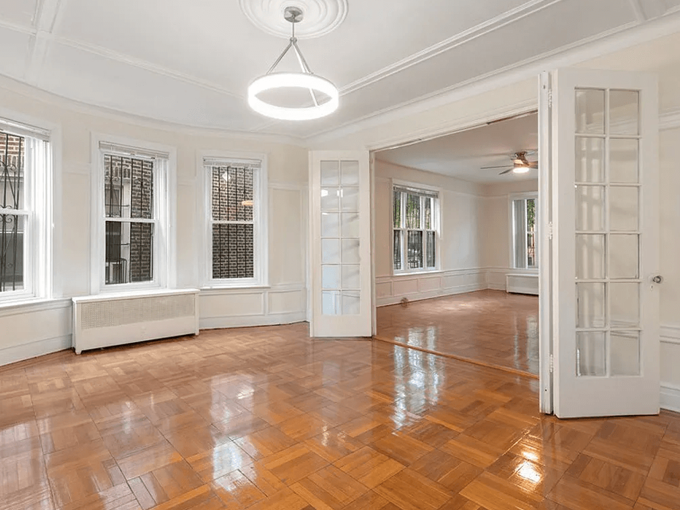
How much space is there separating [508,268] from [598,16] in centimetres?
770

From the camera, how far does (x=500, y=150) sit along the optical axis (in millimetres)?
6755

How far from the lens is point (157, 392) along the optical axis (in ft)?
9.69

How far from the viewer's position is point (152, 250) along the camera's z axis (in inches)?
194

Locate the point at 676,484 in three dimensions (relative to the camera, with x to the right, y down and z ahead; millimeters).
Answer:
(1588, 1087, 1868)

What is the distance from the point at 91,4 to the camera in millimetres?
2528

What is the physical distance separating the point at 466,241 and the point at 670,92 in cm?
690

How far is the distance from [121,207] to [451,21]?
4.14 meters

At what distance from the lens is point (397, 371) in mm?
3531

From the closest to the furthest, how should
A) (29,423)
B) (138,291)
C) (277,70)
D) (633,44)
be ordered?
(29,423)
(633,44)
(277,70)
(138,291)

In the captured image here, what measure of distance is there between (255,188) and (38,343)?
3.19 metres

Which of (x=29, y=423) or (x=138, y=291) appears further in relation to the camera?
(x=138, y=291)

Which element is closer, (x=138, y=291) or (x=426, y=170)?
(x=138, y=291)

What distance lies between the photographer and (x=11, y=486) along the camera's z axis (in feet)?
5.71

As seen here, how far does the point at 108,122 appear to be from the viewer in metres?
4.46

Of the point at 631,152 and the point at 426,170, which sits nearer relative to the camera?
the point at 631,152

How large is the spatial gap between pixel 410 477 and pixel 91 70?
4158 millimetres

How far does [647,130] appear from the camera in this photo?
8.69 feet

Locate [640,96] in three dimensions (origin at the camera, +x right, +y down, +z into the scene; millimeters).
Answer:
(2009, -1061, 2672)

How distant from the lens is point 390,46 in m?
3.15

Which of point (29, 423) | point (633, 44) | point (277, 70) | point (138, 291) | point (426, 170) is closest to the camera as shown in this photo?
point (29, 423)

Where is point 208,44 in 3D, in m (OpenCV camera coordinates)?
(-1.06, -1.69, 3.06)

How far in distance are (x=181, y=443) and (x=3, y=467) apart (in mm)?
867
